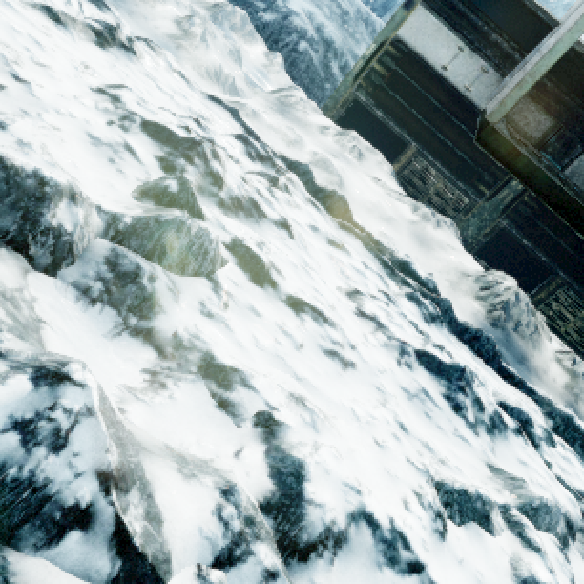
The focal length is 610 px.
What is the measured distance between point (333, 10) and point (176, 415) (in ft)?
56.5

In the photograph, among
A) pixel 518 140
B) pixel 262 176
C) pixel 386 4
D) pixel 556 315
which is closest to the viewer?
pixel 262 176

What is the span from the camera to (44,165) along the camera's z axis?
96.4 inches

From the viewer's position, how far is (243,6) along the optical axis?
14801mm

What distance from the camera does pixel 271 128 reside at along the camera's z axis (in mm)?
8354

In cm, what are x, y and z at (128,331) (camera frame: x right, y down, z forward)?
(-63, 15, 228)

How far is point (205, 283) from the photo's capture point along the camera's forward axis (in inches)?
112

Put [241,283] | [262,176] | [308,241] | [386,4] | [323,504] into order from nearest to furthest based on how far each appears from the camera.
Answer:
[323,504] → [241,283] → [308,241] → [262,176] → [386,4]

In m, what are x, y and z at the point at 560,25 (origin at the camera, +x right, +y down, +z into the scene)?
(3.68, -3.68, 8.81)

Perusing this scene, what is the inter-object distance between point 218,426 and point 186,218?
106 cm

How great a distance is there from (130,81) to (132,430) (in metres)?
4.71

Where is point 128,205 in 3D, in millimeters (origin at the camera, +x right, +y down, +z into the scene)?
(-772, -403, 2826)

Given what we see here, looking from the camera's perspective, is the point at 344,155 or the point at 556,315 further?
the point at 556,315

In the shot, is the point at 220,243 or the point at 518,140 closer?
the point at 220,243

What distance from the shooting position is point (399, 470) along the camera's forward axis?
265 centimetres

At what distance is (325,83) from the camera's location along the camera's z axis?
49.5 ft

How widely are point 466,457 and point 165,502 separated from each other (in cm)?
242

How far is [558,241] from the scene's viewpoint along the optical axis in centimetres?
1150

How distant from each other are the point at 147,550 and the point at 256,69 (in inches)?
494

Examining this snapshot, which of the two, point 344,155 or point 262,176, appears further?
point 344,155

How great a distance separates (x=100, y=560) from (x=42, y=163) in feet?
5.68

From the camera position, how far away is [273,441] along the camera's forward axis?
217cm

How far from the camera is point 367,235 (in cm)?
713
